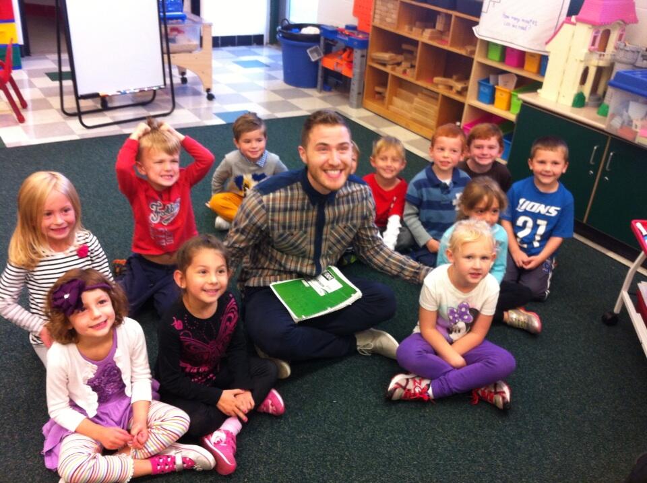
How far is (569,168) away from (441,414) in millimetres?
1834

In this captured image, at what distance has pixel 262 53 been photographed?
6918mm

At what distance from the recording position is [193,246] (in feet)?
6.03

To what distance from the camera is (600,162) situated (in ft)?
10.5

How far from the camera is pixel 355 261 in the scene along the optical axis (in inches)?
118

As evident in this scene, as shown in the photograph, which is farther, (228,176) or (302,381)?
(228,176)

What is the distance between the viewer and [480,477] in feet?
6.11

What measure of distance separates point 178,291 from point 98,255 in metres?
0.36

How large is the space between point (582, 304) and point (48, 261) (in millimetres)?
2222

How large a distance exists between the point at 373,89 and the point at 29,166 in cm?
284

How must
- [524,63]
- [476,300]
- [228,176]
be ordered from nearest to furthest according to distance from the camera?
[476,300] → [228,176] → [524,63]

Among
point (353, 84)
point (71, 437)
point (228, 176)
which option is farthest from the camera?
point (353, 84)

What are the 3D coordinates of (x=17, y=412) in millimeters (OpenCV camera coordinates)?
(-968, 541, 1966)

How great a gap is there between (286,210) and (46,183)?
758 millimetres

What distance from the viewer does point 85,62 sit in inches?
165

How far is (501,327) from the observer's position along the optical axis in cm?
260

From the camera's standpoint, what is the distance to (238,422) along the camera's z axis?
192 centimetres

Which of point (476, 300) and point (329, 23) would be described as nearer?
point (476, 300)

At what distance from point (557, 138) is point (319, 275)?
1329mm

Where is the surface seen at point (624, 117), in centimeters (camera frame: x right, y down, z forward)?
(150, -62, 310)

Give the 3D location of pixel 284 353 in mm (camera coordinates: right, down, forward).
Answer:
(-132, 380, 2115)

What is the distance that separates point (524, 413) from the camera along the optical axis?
7.01ft
